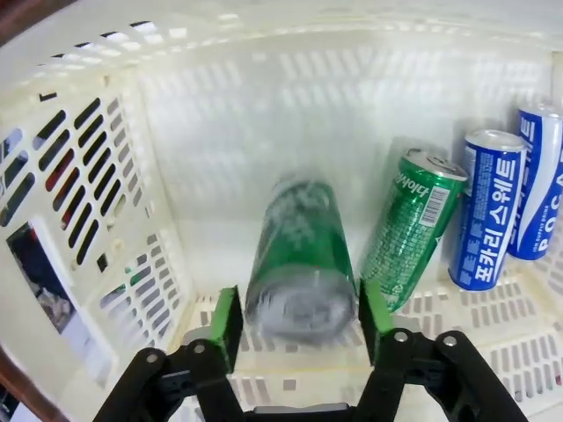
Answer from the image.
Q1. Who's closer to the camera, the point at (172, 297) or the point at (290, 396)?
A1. the point at (290, 396)

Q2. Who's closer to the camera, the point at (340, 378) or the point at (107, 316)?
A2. the point at (107, 316)

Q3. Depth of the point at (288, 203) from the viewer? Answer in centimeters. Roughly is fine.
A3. about 18 cm

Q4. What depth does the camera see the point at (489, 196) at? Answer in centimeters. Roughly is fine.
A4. about 20 cm

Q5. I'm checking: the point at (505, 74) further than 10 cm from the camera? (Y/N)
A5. Y

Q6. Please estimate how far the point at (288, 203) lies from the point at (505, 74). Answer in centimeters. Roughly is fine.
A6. about 20 cm

